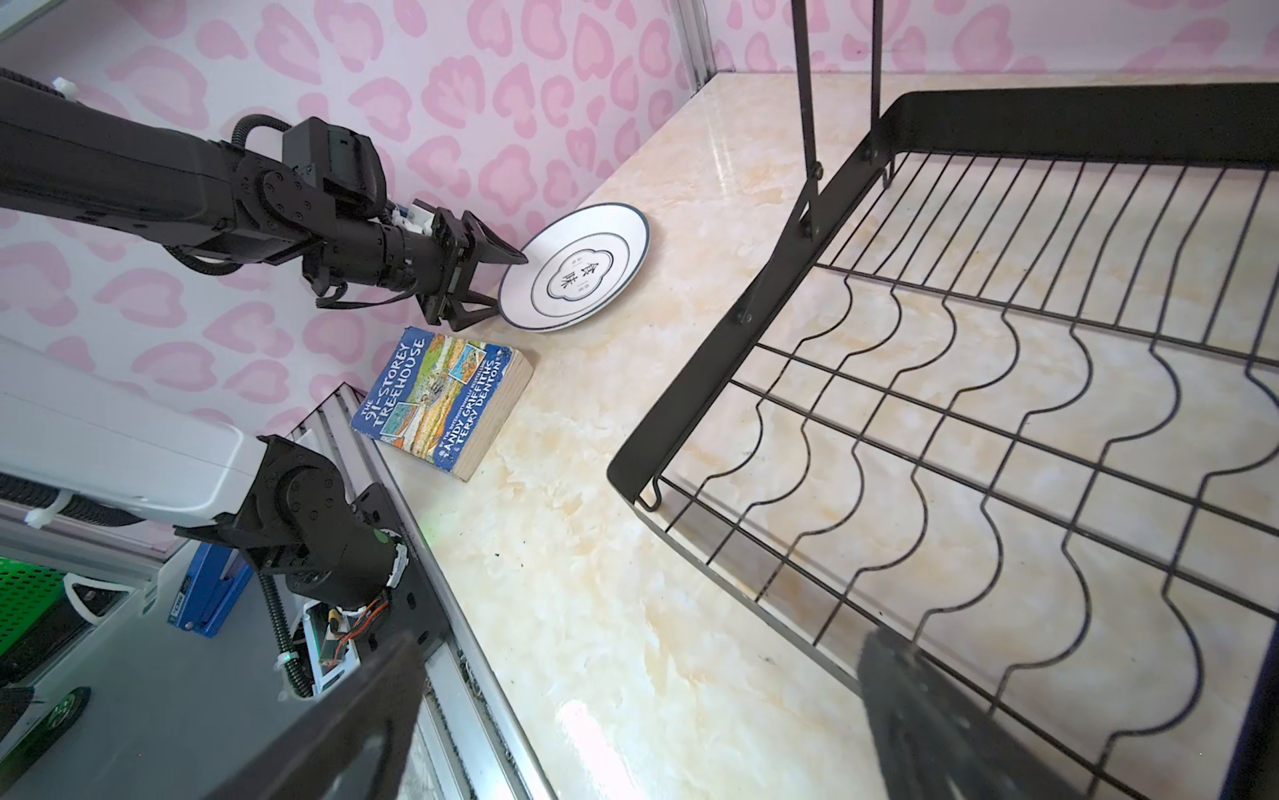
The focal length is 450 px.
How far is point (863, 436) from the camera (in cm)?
30.8
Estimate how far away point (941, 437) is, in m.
0.29
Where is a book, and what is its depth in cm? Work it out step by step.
Location: (446, 390)
Edge pixels: (410, 452), (475, 340)
Apparent span = sqrt((475 - 410)^2 + (452 - 340)^2) = 129 px
Physical span ≈ 12.9 cm
Depth = focal length * physical span / apparent span = 450 * 12.9 / 129 = 45.0 cm
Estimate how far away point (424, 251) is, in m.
0.44
